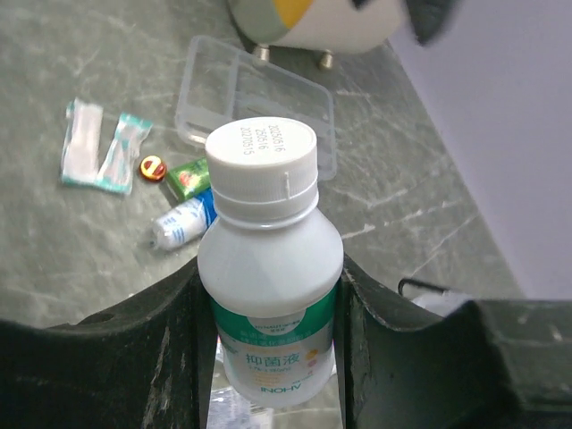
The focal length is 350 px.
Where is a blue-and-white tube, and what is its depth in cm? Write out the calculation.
Pixel: (183, 223)
Edge pixels: (176, 206), (194, 238)
Size in pixels = sqrt((194 - 176)^2 + (238 - 206)^2) = 37 px
Real size ≈ 3.4 cm
Depth = focal length * real size / size in pixels = 350 * 3.4 / 37 = 32.2 cm
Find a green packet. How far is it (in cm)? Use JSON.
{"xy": [188, 179], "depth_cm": 34.8}
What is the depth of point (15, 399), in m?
0.039
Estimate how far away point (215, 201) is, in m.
0.100
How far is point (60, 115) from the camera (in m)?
0.332
